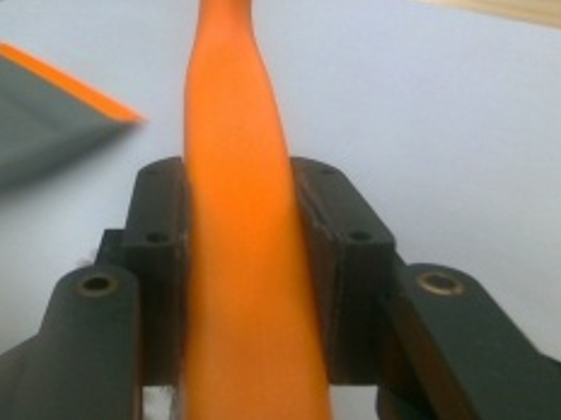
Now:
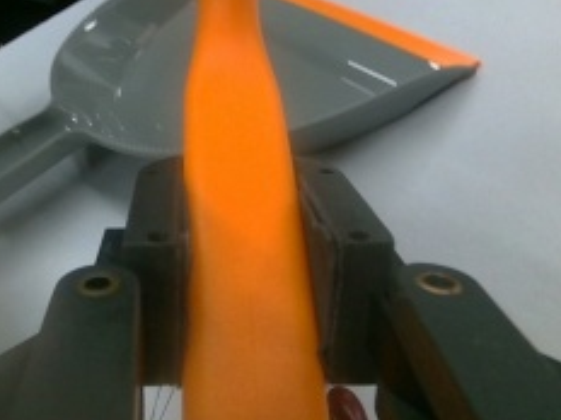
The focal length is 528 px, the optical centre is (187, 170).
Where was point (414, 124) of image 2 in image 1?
[89, 161]
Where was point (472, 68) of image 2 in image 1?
[132, 121]
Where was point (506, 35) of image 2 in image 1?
[162, 98]
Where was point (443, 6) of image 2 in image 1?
[132, 77]
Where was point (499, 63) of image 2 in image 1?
[152, 118]
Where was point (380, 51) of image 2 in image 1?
[78, 111]
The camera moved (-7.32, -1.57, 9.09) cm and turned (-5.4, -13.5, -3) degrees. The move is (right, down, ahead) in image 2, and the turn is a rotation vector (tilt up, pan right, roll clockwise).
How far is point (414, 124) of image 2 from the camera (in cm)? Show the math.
In image 1: (89, 161)
Lens distortion: small
Corrected for the turn = (89, 161) rotated by (5.4, 13.5, 3) degrees = (216, 109)
Parallax in x = 216 - 414 = -198 px
Pixels from centre = 216 - 187 = 29 px
Depth = (focal length * move right - pixels from centre * move ahead) / parallax = (528 * (-7.32) - 29 * 9.09) / (-198) = (-3864.96 - 263.61) / (-198) = -4128.57 / (-198) = 20.9 cm
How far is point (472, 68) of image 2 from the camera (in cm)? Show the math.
In image 1: (132, 121)
Lens distortion: small
Corrected for the turn = (132, 121) rotated by (5.4, 13.5, 3) degrees = (261, 70)
Parallax in x = 261 - 472 = -211 px
Pixels from centre = 261 - 187 = 74 px
Depth = (focal length * move right - pixels from centre * move ahead) / parallax = (528 * (-7.32) - 74 * 9.09) / (-211) = (-3864.96 - 672.66) / (-211) = -4537.62 / (-211) = 21.5 cm
